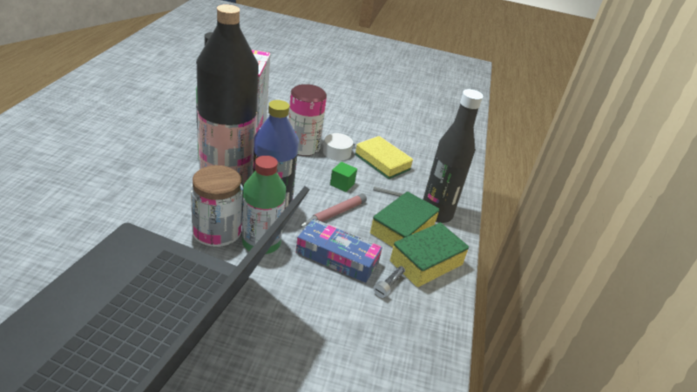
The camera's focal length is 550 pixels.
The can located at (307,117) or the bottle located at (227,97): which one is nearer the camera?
the bottle
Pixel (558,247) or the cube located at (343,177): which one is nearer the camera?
the cube located at (343,177)
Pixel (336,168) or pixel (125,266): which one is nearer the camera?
pixel (125,266)
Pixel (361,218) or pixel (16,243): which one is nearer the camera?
pixel (16,243)
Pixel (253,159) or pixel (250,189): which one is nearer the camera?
pixel (250,189)
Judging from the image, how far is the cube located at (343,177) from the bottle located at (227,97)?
roughly 26.7 cm
